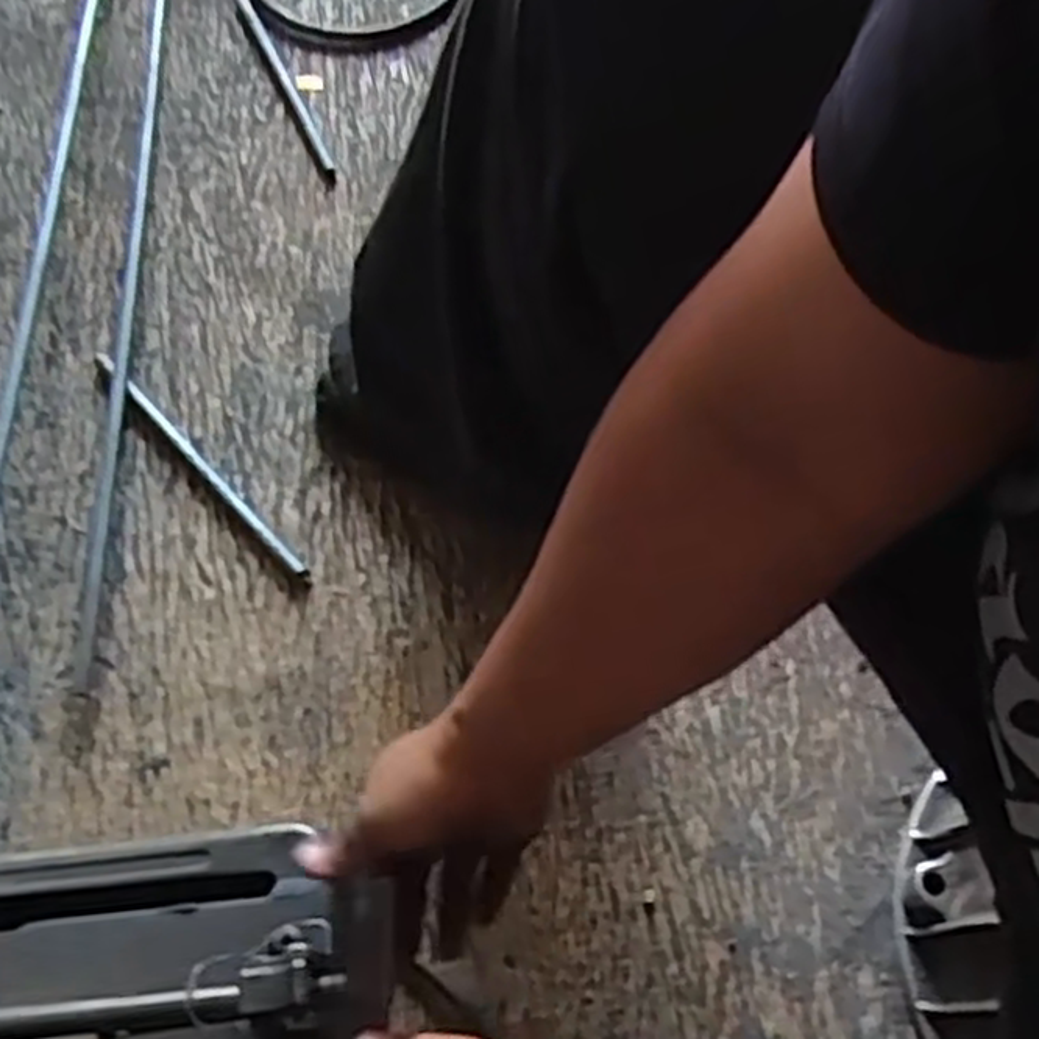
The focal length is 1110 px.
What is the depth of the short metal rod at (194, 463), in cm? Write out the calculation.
Opposite edges: (96, 353), (310, 583)
Physical span ~ 22.7 cm
Span in the image = sqrt((310 - 96)**2 + (583 - 353)**2) = 314 px
Depth = focal length * physical span / span in the image = 1110 * 22.7 / 314 = 80.2 cm
